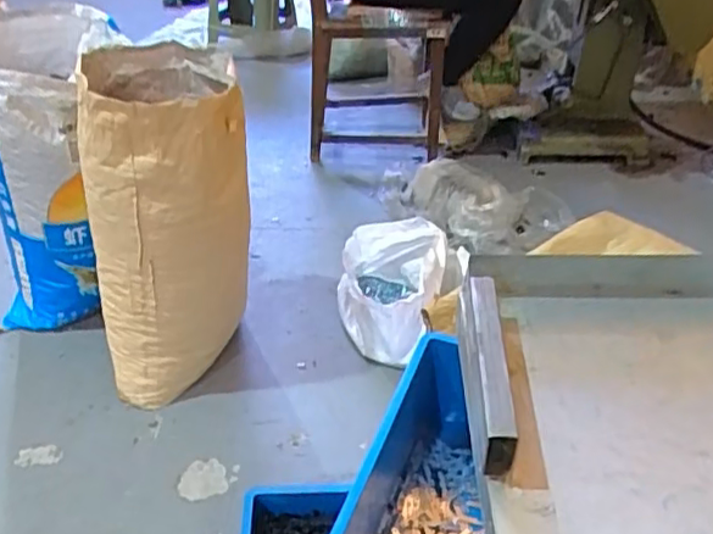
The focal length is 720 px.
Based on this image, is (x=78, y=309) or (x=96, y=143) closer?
(x=96, y=143)

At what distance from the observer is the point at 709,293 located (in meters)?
0.65

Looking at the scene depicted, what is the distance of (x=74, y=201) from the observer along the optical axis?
1.58 metres

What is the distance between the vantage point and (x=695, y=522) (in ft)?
1.48

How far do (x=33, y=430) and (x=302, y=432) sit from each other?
599 millimetres

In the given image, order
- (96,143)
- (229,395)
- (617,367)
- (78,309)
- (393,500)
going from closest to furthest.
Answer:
(617,367) → (393,500) → (96,143) → (229,395) → (78,309)

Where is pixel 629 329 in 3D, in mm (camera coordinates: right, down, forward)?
(223, 52, 601)

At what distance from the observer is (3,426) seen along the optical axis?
159.6 cm

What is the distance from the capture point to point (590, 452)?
1.616ft

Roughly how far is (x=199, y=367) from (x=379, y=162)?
1407mm

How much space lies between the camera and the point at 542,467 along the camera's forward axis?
478mm

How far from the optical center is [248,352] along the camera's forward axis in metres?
1.76

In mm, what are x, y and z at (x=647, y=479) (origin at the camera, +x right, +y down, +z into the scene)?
(190, 139, 477)

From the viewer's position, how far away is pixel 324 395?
1.66 m

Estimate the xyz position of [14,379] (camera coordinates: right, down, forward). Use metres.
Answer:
(-0.821, 0.270, 1.688)

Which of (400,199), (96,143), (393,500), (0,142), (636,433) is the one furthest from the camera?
(400,199)

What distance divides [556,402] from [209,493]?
1.07 meters

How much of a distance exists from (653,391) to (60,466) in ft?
4.29

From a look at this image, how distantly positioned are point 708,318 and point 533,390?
18.8cm

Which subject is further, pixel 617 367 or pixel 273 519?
pixel 273 519

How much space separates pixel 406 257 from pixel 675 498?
146.8 centimetres

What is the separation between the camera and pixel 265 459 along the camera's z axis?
153.7cm

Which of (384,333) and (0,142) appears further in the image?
(384,333)
